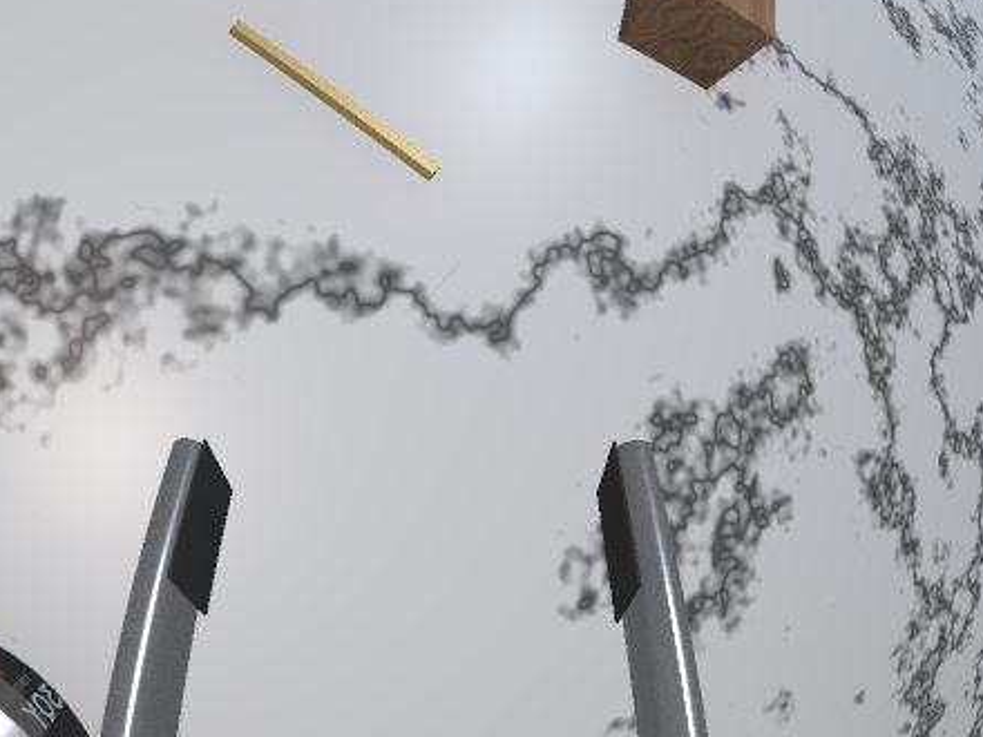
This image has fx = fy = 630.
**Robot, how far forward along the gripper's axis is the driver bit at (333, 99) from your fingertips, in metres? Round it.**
0.10m or so.

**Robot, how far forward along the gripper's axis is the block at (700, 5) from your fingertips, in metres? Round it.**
0.14m or so.

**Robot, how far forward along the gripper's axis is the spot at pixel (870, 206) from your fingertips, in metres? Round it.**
0.15m or so.

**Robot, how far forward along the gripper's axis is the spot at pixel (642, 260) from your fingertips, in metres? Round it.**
0.09m or so.

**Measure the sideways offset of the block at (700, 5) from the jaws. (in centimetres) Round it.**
I'd say 9cm to the right.

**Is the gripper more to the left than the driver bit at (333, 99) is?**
nope

